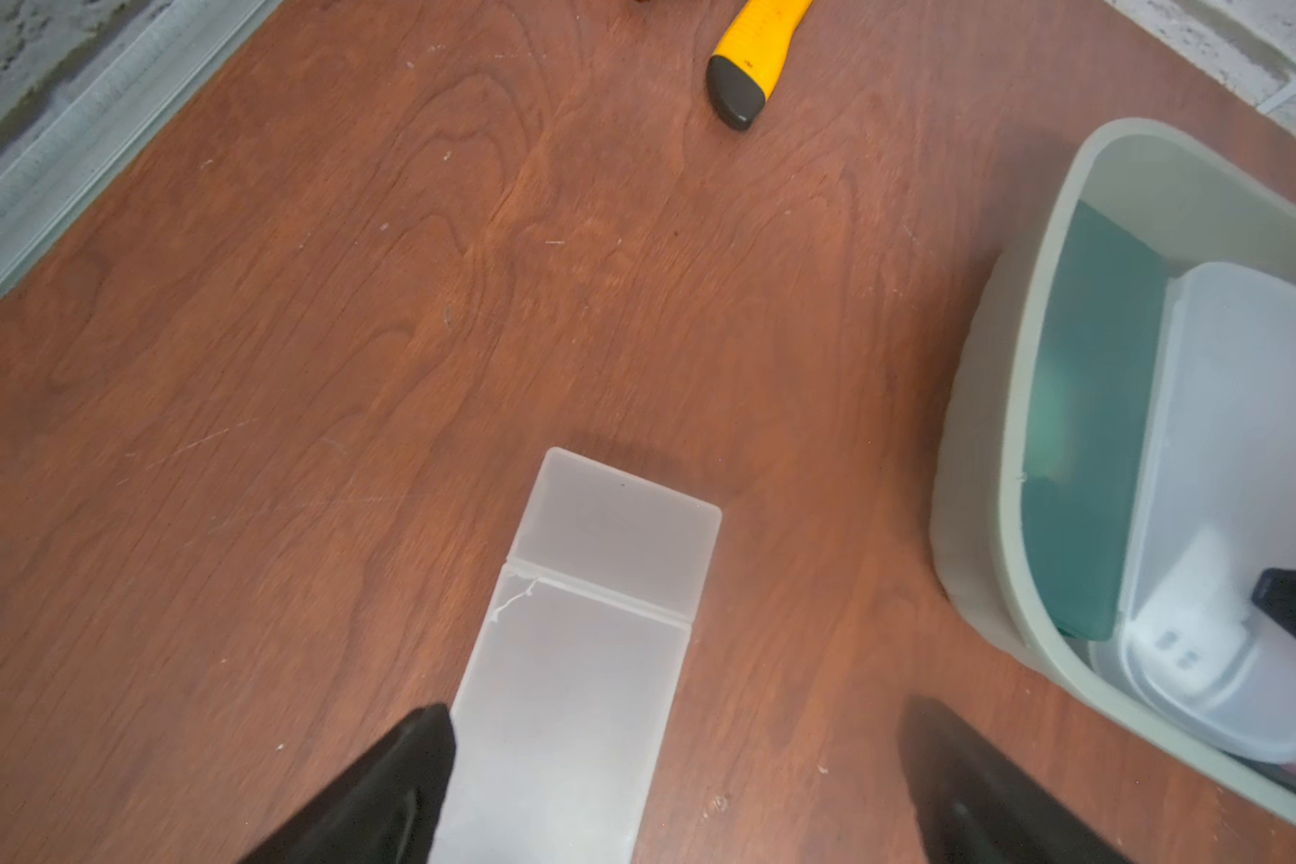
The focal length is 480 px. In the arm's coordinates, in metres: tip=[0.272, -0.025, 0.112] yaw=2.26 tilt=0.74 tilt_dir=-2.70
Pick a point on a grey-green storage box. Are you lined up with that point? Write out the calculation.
Grey-green storage box: at (994, 418)
Going straight down, the gripper lands at: (633, 650)
Offset right in the picture ≈ 0.131 m
Offset up in the picture ≈ 0.077 m
Picture right, in the arm's axes = (cos(yaw), sin(yaw)) = (cos(2.26), sin(2.26)) = (-0.636, 0.772)
Picture up, in the arm's axes = (-sin(yaw), cos(yaw)) = (-0.772, -0.636)
Move = offset right × picture right + offset up × picture up = 0.131 × (-0.636, 0.772) + 0.077 × (-0.772, -0.636) = (-0.143, 0.052) m
Target = tip + move = (0.272, -0.025) + (-0.143, 0.052) = (0.129, 0.027) m
Length of the move = √((-0.143)² + 0.052²) = 0.152 m
Lined up (within 0.02 m)? 0.152 ≥ 0.02, so no
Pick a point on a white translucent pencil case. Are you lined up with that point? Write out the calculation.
White translucent pencil case: at (1243, 463)
Going straight down, the gripper lands at: (633, 650)
Offset right in the picture ≈ 0.311 m
Offset up in the picture ≈ 0.075 m
Picture right, in the arm's axes = (cos(yaw), sin(yaw)) = (cos(2.26), sin(2.26)) = (-0.636, 0.772)
Picture up, in the arm's axes = (-sin(yaw), cos(yaw)) = (-0.772, -0.636)
Move = offset right × picture right + offset up × picture up = 0.311 × (-0.636, 0.772) + 0.075 × (-0.772, -0.636) = (-0.256, 0.192) m
Target = tip + move = (0.272, -0.025) + (-0.256, 0.192) = (0.016, 0.167) m
Length of the move = √((-0.256)² + 0.192²) = 0.320 m
Lined up (within 0.02 m)? 0.320 ≥ 0.02, so no
